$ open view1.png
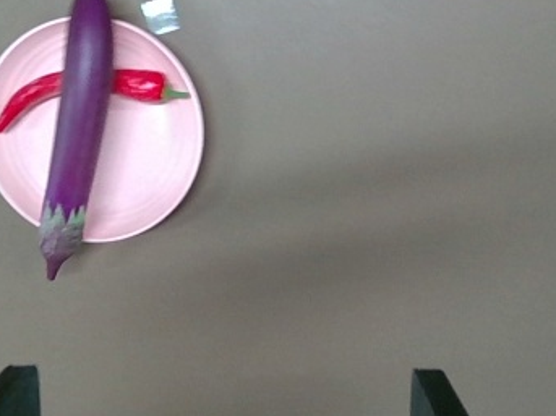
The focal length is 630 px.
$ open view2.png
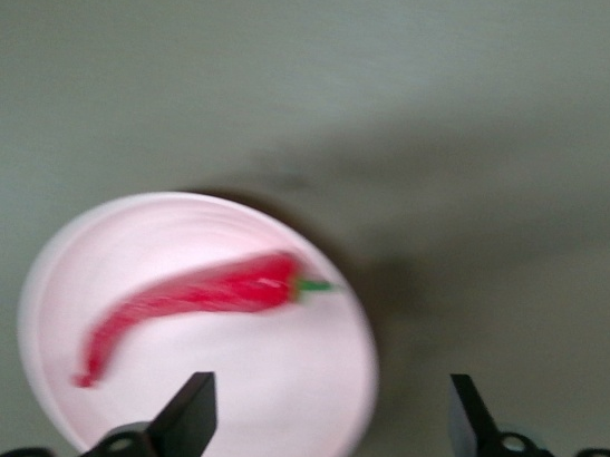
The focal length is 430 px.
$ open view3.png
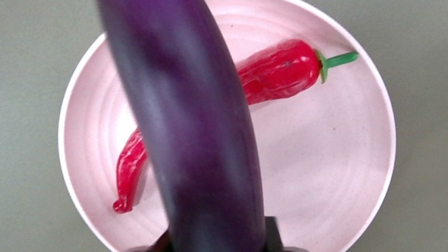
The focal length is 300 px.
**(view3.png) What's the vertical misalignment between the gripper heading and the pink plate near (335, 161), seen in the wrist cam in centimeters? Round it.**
up 3

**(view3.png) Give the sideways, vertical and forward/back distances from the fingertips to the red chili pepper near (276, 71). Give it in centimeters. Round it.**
right 3, up 9, forward 0

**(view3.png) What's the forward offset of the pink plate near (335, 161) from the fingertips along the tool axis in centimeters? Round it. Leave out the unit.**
3

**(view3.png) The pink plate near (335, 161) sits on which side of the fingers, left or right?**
right

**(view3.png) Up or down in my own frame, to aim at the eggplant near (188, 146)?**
up

